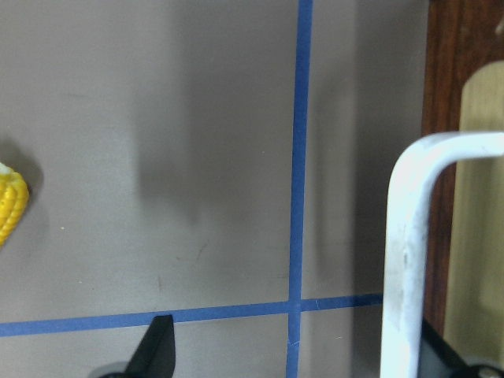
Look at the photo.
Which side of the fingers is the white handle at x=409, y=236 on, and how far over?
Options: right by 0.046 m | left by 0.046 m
right by 0.046 m
